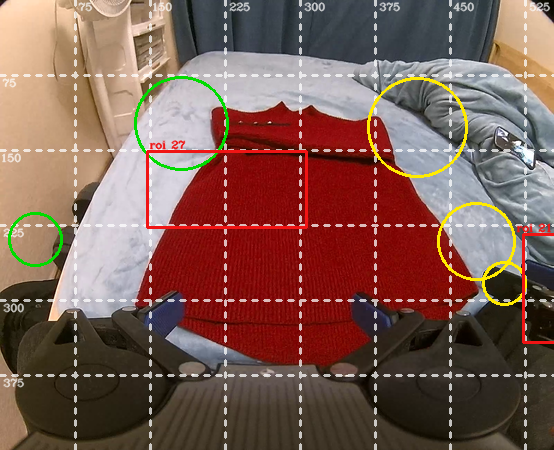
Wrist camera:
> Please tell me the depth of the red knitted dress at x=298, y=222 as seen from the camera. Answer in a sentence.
From where the picture was taken, the red knitted dress at x=298, y=222 is about 39.9 cm away.
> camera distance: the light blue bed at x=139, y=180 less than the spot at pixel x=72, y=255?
No
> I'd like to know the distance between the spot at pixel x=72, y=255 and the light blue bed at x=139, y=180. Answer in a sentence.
As the crow flies, the spot at pixel x=72, y=255 to the light blue bed at x=139, y=180 is 19.4 cm.
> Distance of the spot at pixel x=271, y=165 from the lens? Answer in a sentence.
From the viewpoint of this photo, the spot at pixel x=271, y=165 is 48.4 cm away.
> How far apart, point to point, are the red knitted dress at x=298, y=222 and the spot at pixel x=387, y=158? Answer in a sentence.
The red knitted dress at x=298, y=222 and the spot at pixel x=387, y=158 are 28.9 cm apart.
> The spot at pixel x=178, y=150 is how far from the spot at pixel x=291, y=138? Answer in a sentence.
The straight-line distance between the spot at pixel x=291, y=138 and the spot at pixel x=178, y=150 is 24.1 cm.
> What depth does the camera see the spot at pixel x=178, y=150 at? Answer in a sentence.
Seen from the camera, the spot at pixel x=178, y=150 lies at a depth of 51.2 cm.
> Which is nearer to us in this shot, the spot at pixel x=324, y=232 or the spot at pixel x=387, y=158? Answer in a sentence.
The spot at pixel x=324, y=232 and the spot at pixel x=387, y=158 differ in depth, and the closer of them is the spot at pixel x=324, y=232.
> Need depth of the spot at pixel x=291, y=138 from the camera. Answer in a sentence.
Relative to the camera, the spot at pixel x=291, y=138 sits at a depth of 50.6 cm.
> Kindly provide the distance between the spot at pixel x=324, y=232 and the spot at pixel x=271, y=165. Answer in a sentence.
The distance of the spot at pixel x=324, y=232 from the spot at pixel x=271, y=165 is about 17.9 cm.
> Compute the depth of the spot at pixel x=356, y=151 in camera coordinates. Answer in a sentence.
The distance from the camera to the spot at pixel x=356, y=151 is 50.6 cm.
